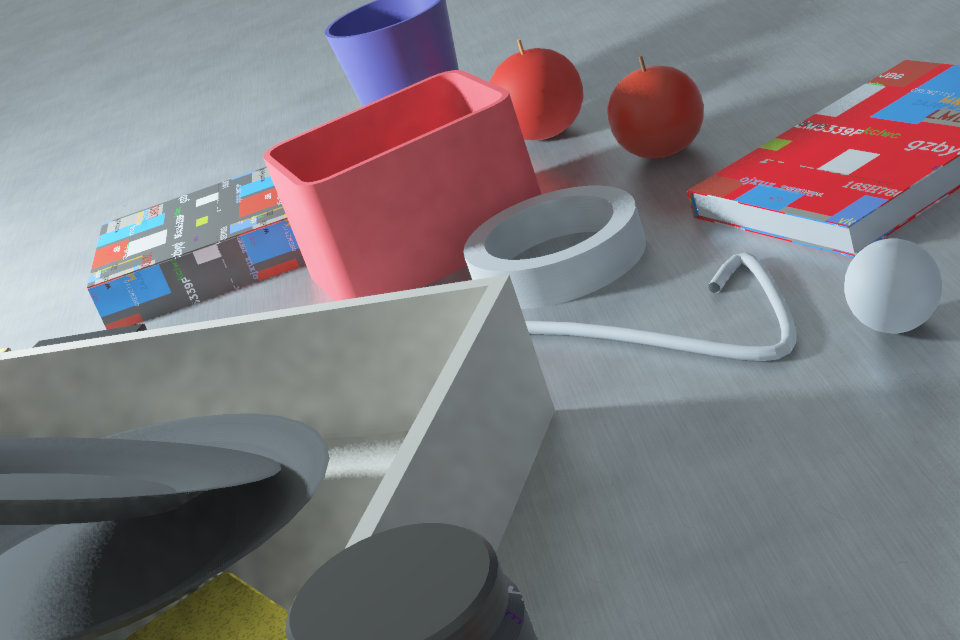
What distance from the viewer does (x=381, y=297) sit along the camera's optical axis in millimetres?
728

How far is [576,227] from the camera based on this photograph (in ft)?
2.99

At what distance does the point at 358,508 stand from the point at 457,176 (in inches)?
10.22

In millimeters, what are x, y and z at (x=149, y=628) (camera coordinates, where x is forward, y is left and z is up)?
(618, 132, -123)

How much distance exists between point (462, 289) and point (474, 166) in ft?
0.69

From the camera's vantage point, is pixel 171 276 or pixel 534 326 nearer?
pixel 534 326

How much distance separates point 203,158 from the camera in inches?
50.39

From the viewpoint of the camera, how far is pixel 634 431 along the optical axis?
0.70 metres

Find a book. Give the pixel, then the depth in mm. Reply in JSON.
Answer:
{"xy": [848, 165], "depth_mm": 836}

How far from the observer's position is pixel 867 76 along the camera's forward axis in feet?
3.24

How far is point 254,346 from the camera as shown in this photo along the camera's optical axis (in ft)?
2.49

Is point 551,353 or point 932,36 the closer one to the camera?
point 551,353

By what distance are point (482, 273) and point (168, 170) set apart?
20.11 inches

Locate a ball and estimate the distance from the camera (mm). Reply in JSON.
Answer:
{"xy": [893, 285], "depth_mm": 678}

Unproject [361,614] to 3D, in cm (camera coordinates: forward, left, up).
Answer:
(46.2, 3.5, -8.8)

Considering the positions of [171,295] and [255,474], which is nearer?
[255,474]

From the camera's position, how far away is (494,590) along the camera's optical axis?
0.46 m

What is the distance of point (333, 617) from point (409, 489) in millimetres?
120

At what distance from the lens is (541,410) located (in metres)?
0.72
